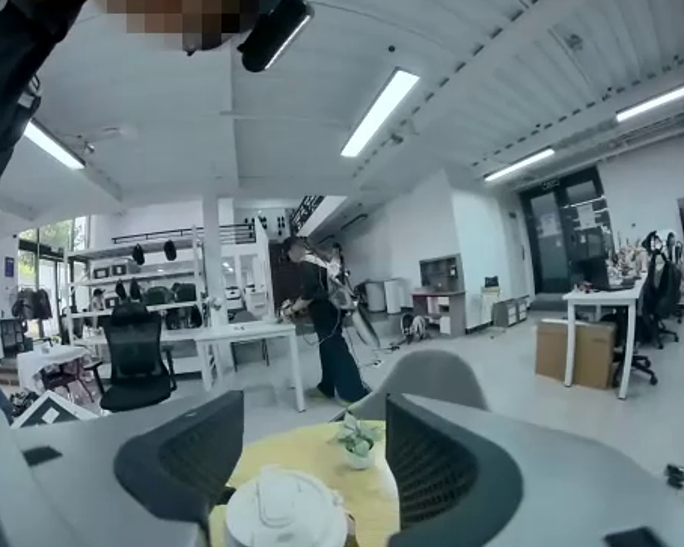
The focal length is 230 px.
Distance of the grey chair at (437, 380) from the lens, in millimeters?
732 millimeters
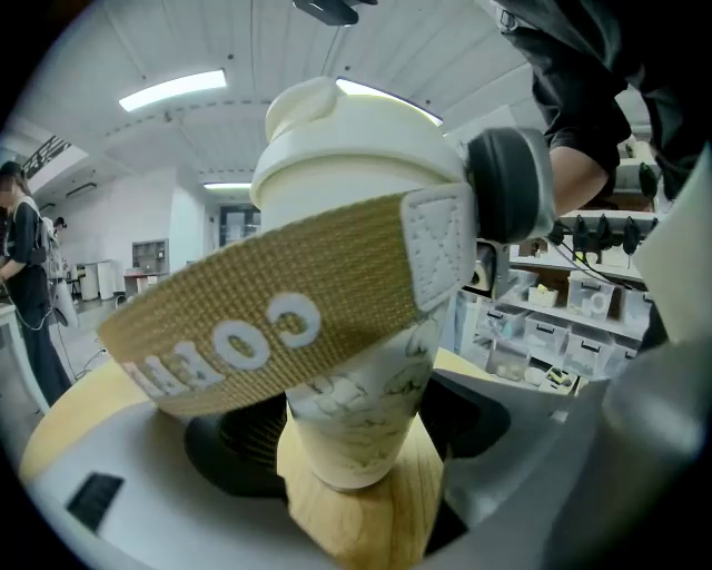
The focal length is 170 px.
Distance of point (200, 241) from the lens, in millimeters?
3355 millimeters
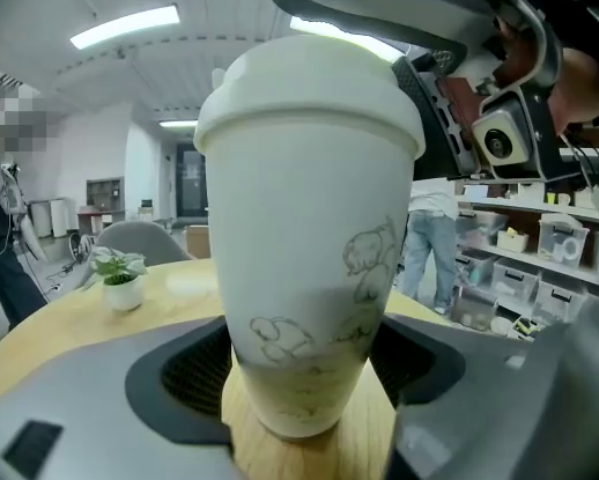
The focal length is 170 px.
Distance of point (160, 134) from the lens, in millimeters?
3340 millimeters
